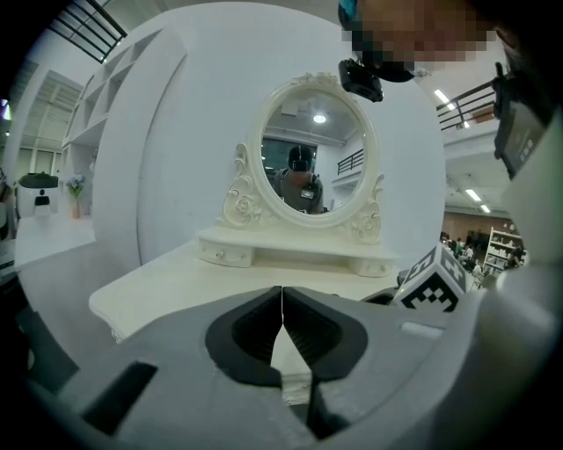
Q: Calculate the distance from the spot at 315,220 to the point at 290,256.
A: 17.0 centimeters
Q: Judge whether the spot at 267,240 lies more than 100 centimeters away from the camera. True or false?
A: False
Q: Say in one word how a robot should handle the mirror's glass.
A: Gently
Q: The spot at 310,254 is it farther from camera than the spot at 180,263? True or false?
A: True
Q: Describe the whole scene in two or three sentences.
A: A cream dressing table with an ornate mirror stands against a white wall, seen through a wide fisheye lens above a gripper. White shelving with a vase of flowers is on the left, and a cube with black-and-white markers is on the right. A large indoor space with ceiling lights and more shelves is visible in the background.
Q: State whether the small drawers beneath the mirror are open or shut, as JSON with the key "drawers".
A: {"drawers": "shut"}
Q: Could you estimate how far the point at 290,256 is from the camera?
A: 51.5 centimeters
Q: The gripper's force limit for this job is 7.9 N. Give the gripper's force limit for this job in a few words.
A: 7.9 N
